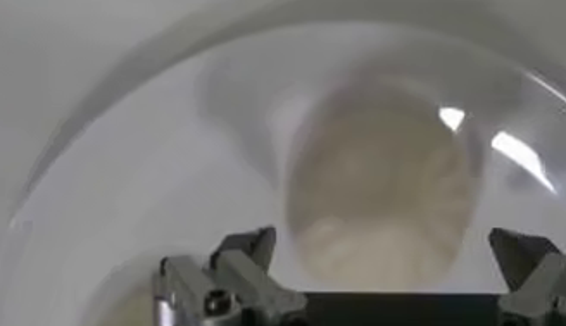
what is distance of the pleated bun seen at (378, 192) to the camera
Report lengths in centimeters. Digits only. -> 25.7
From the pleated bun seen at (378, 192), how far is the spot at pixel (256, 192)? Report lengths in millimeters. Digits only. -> 55
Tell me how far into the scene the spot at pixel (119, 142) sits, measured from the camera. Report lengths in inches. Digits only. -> 9.8
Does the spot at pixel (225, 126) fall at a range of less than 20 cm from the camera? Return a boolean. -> false
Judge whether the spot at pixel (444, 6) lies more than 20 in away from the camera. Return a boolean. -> false
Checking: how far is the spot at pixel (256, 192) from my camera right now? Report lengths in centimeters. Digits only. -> 26.0
